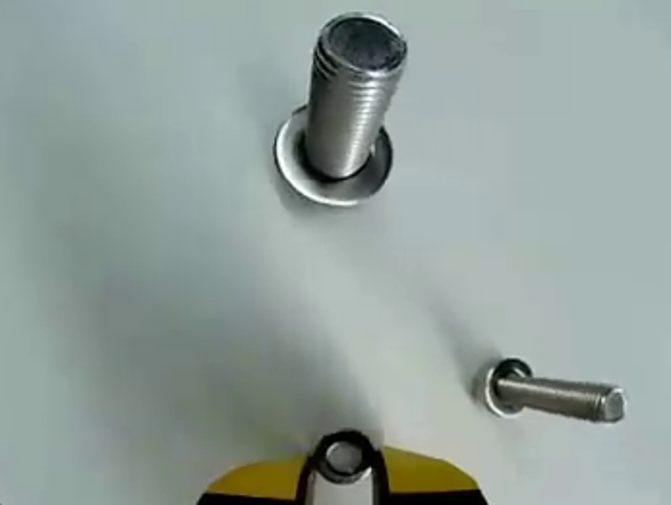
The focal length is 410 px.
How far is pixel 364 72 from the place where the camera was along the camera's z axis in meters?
0.077

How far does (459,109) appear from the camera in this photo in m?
0.154

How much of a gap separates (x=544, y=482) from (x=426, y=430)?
0.059 meters

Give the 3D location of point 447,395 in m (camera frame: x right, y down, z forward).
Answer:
(0.038, 0.048, 0.129)

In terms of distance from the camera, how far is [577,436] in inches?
5.16

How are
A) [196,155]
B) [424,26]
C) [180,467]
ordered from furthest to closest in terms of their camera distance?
[424,26]
[196,155]
[180,467]

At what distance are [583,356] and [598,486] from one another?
0.061 m

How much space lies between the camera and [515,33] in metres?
0.170

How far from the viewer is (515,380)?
0.113 meters

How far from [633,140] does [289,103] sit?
0.174 metres

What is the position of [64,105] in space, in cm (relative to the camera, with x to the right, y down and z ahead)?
(-11.1, -6.3, 13.5)

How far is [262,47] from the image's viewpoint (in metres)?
0.150

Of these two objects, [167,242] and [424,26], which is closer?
[167,242]

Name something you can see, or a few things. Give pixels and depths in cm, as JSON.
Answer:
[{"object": "threaded stud", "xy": [345, 99], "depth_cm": 8.7}, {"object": "small metal washer", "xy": [343, 457], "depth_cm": 11.9}, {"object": "white table", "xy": [97, 312], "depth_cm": 12.1}, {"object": "loose bolt", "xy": [555, 395], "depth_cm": 9.0}]

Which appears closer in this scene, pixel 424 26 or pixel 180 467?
pixel 180 467

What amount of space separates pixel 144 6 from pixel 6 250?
12.3 centimetres

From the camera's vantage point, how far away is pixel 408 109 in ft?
0.494

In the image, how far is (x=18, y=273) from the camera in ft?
0.391
